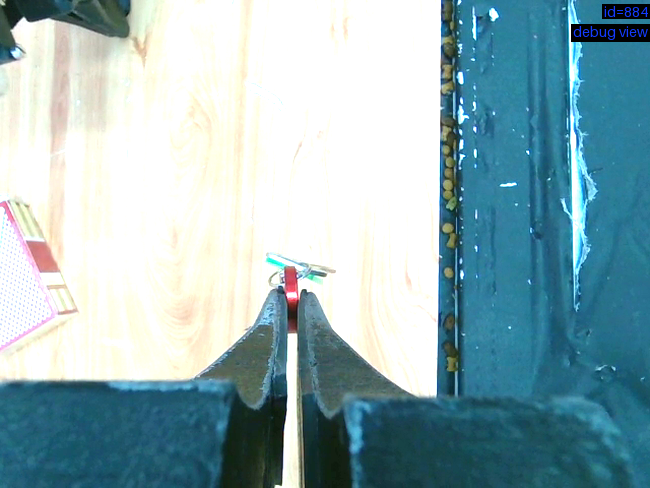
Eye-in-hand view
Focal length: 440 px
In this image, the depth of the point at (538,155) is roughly 0.266 m.
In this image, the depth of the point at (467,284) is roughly 0.268 m.
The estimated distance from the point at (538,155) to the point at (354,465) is 0.273 m.
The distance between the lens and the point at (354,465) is 0.032 m.
